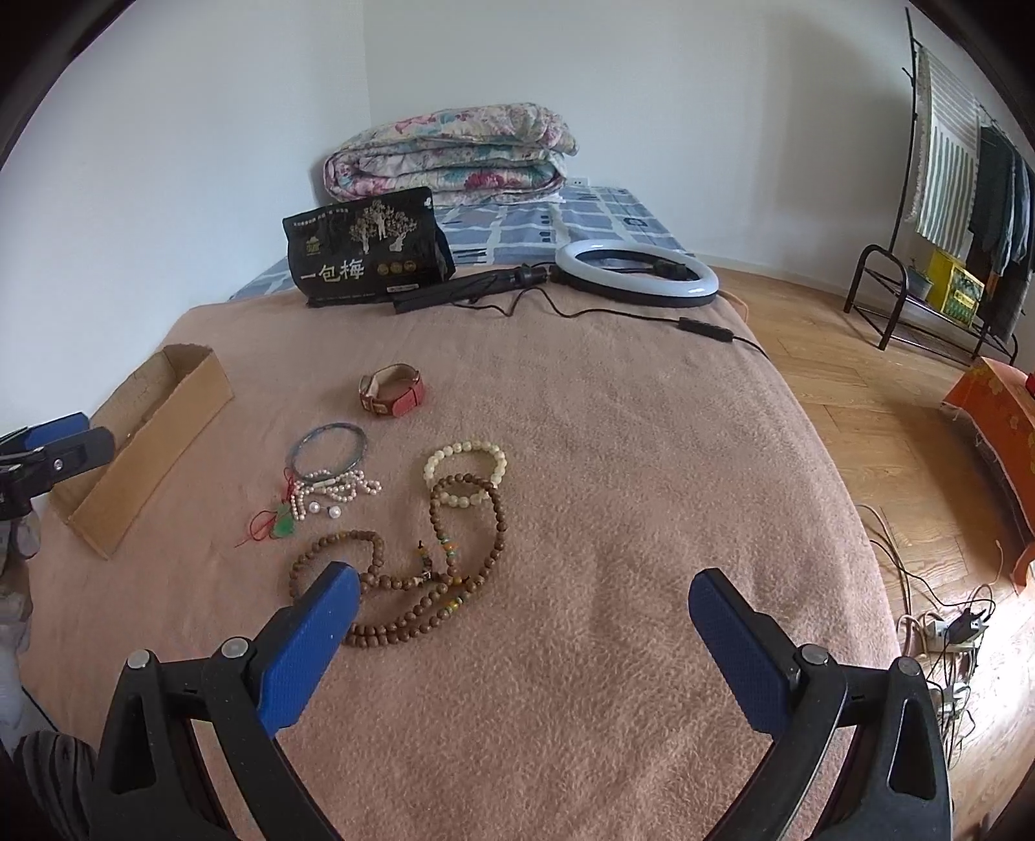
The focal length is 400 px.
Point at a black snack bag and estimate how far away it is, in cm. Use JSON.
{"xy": [368, 249], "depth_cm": 45.8}
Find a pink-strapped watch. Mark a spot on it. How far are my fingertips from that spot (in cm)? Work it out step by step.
Where the fingertips would meet: pixel (524, 558), depth ≈ 12.9 cm
Pink-strapped watch: pixel (372, 383), depth ≈ 34.3 cm
Forward = object depth - fingertip depth = 34.3 - 12.9 = 21.4 cm
Right of the fingertips ≈ -13.7 cm
Down from the fingertips ≈ -9.6 cm
Total distance = √(forward² + right² + down²) = √(21.4² + (-13.7)² + (-9.6)²) = 27.2 cm
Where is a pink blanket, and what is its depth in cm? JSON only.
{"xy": [569, 708], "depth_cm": 17.3}
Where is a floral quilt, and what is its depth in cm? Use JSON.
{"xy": [490, 152], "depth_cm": 88.8}
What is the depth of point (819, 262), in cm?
136.2
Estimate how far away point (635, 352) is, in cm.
39.8
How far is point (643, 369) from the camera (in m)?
0.373
